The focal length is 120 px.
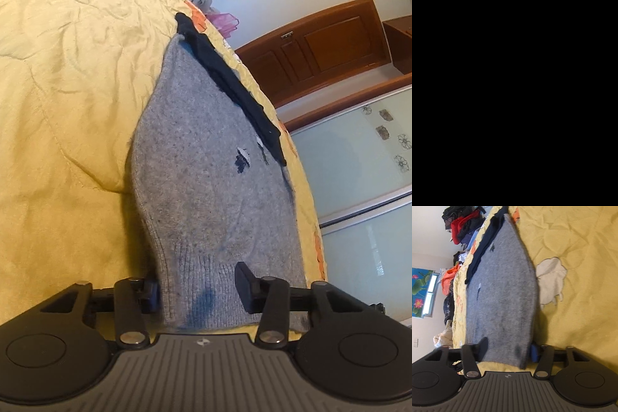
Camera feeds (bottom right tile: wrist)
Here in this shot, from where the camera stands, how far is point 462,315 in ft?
1.931

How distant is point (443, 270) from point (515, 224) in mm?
2584

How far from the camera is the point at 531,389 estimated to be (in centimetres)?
4.6

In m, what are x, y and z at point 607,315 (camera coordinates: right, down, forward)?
(0.075, 0.004, 0.073)

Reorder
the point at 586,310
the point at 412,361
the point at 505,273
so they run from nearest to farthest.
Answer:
the point at 586,310, the point at 505,273, the point at 412,361

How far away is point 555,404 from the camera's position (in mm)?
35

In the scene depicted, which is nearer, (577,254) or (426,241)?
(577,254)

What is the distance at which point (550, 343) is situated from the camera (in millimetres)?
120

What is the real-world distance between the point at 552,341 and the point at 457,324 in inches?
29.31

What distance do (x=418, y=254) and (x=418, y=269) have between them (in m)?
0.519

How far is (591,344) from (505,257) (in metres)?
0.235

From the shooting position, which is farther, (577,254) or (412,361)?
(412,361)

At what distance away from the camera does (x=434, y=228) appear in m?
1.644

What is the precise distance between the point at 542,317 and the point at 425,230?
9.957 feet

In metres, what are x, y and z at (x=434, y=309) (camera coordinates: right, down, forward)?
(-1.676, 0.002, 2.057)

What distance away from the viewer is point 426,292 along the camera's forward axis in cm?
202.4

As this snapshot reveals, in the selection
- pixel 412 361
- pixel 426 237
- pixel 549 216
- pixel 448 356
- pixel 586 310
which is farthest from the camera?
pixel 426 237

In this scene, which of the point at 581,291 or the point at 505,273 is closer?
the point at 581,291

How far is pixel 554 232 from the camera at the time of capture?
5.10 inches

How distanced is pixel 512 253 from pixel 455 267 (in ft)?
3.872

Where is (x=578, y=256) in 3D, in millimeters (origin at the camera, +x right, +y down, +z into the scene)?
(66, -54, 101)

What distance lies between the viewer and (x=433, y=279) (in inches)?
87.35

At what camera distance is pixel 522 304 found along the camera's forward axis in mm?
170
